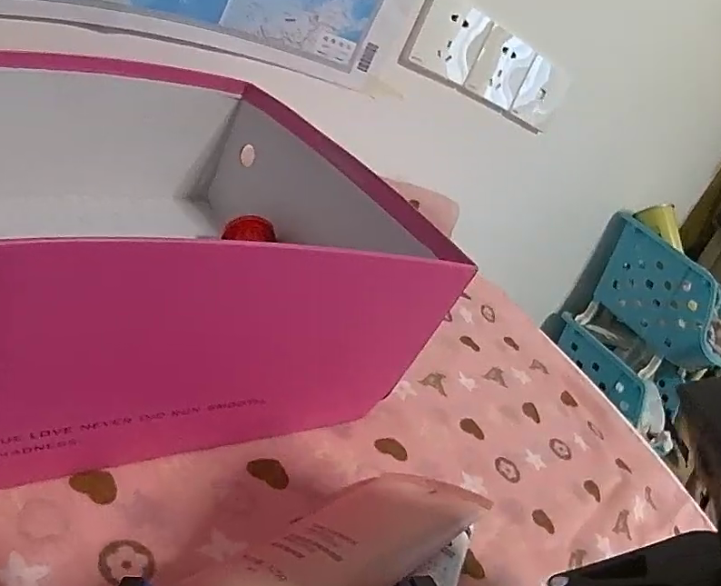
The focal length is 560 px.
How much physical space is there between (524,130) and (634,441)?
379 millimetres

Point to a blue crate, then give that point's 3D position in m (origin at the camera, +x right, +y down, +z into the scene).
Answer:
[640,316], at (0.479, 0.012, 0.879)

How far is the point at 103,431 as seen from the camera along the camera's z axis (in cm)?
18.3

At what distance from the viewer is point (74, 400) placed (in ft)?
0.539

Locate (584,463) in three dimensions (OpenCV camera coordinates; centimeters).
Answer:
(16.9, 11.5, 37.7)

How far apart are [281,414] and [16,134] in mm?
253

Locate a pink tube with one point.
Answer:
(322,568)

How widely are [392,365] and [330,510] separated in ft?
0.304

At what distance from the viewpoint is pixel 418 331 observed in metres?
0.274

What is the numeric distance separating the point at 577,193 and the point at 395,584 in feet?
2.380

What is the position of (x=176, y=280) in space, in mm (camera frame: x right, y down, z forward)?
(-54, -5, 162)

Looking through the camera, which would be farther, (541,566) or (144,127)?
(144,127)

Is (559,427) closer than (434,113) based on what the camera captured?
Yes

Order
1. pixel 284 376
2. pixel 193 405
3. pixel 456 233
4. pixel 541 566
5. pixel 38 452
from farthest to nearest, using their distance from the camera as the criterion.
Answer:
1. pixel 456 233
2. pixel 541 566
3. pixel 284 376
4. pixel 193 405
5. pixel 38 452

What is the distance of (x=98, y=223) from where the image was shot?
34.3cm

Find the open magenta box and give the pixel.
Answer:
(95, 353)

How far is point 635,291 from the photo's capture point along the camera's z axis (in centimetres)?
88.6

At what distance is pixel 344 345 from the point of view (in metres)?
0.242

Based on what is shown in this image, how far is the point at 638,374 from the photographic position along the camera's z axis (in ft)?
2.807

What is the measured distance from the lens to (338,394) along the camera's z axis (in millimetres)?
268
